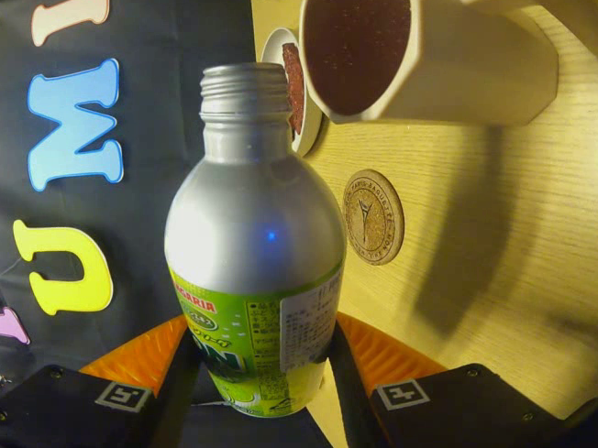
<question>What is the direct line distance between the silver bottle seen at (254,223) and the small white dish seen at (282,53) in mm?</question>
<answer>378mm.</answer>
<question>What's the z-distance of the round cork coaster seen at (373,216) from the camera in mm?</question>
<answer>258mm.</answer>
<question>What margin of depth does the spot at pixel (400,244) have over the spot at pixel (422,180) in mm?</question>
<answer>34mm.</answer>
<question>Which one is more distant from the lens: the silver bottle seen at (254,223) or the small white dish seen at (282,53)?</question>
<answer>The small white dish.</answer>
